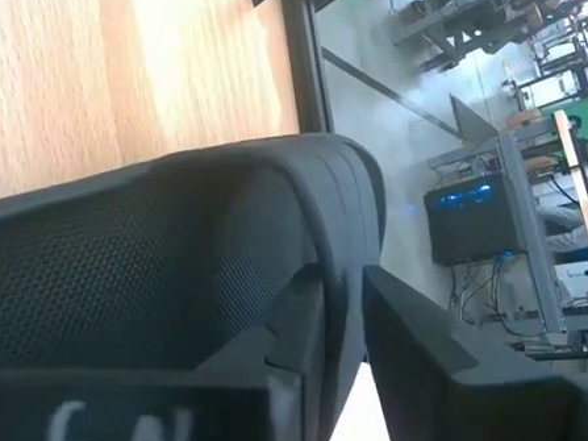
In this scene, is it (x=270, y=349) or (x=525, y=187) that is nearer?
(x=270, y=349)

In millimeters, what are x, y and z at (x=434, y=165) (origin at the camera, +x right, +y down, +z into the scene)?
(899, -354, 2728)

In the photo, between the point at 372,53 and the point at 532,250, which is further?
the point at 372,53

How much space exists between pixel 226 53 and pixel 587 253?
256.6 cm

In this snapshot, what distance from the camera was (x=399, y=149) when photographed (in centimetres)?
246.5

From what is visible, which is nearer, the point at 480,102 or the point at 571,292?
the point at 571,292

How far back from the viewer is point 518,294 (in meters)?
2.447

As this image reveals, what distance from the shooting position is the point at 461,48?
3167 mm

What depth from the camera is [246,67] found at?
0.231m

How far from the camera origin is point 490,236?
2216 mm

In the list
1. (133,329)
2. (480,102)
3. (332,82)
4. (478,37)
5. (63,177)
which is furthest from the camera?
(480,102)

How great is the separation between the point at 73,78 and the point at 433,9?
3.229 m

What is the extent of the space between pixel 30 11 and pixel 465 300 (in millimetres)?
2701

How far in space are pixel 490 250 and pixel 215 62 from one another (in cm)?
227.2

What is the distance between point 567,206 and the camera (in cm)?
230.0

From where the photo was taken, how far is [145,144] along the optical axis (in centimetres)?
16.9

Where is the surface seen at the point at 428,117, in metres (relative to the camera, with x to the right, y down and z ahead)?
(0.940, -0.721, 2.989)

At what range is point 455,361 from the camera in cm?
5.7

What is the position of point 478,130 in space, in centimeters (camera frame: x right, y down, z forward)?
(155.5, -75.7, 359.6)

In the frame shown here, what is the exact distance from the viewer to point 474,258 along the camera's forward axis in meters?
2.271

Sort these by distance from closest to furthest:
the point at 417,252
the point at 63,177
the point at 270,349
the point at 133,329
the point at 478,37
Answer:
the point at 270,349 → the point at 133,329 → the point at 63,177 → the point at 417,252 → the point at 478,37

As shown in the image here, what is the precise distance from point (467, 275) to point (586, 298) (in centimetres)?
60.4

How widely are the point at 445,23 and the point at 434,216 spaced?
1.435 m
